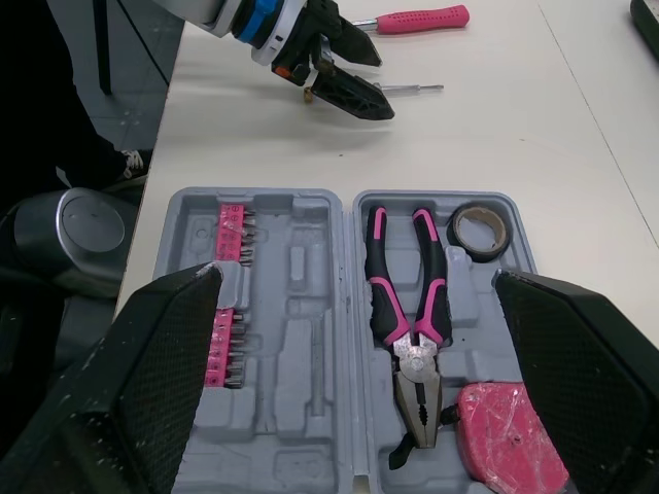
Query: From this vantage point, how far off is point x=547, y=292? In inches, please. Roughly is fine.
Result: 3in
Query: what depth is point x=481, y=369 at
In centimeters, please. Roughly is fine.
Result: 24cm
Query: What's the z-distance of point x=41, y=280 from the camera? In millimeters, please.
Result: 333mm
